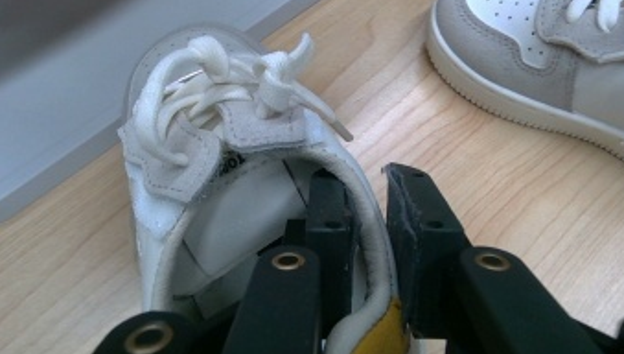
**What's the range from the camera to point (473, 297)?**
roughly 6.3 centimetres

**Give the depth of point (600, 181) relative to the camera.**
roughly 16.8 centimetres

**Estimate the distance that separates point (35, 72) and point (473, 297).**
roughly 23.4 centimetres

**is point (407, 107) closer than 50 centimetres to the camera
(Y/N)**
Y

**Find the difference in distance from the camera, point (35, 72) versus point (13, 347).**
roughly 4.5 centimetres

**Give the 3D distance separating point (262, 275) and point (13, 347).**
roughly 15.5 centimetres

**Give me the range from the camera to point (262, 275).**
roughly 6.8 centimetres

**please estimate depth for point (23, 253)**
roughly 17.9 centimetres

